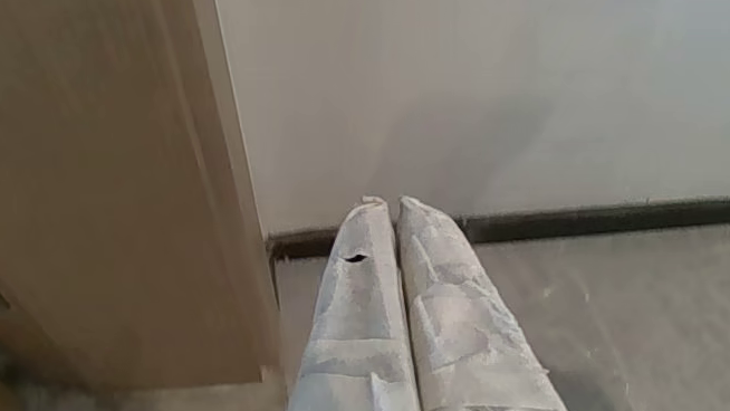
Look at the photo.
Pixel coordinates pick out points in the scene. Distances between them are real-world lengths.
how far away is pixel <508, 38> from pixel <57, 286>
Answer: 413 mm
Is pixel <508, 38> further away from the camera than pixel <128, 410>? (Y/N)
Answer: N
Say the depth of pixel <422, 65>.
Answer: 632 mm
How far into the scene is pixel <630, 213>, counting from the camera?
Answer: 860 mm
